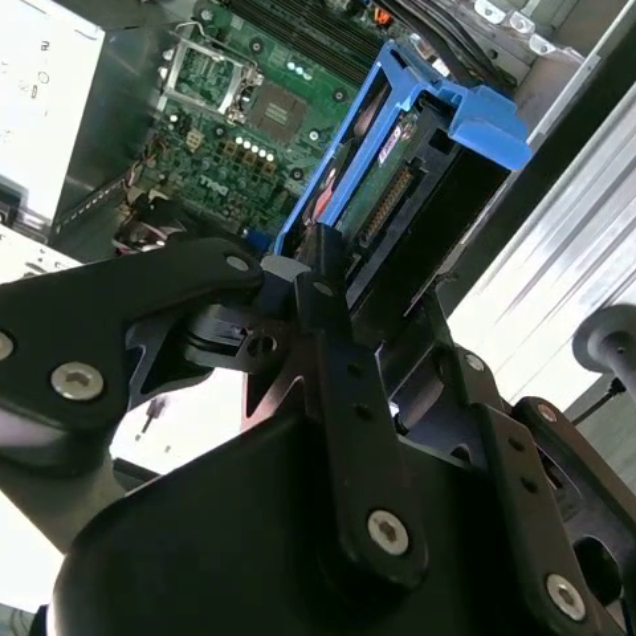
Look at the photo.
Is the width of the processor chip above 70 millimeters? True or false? false
